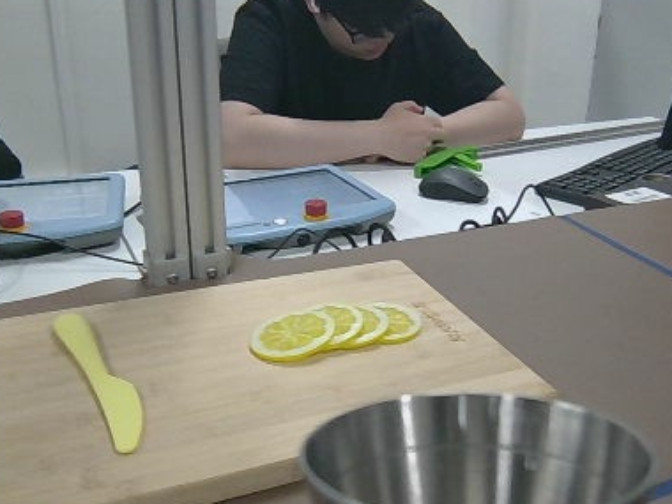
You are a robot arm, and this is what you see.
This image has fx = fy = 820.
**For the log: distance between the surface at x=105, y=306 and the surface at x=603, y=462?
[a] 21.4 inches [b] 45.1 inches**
[a] 21.4 inches

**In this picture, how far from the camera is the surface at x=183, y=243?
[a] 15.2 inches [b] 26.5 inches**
[b] 26.5 inches

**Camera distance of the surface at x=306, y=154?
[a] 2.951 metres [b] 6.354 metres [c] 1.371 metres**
[c] 1.371 metres

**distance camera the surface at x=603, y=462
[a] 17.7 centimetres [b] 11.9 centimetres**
[b] 11.9 centimetres

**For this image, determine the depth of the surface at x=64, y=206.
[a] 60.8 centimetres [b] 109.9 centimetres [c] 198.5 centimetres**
[b] 109.9 centimetres

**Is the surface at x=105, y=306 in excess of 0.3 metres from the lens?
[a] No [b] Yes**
[b] Yes

